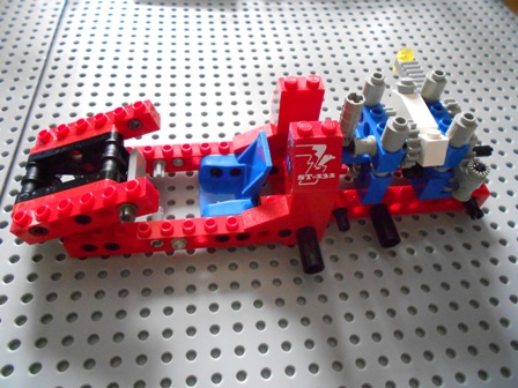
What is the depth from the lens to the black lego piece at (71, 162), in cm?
14.6
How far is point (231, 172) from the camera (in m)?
0.141
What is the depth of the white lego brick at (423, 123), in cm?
14.8
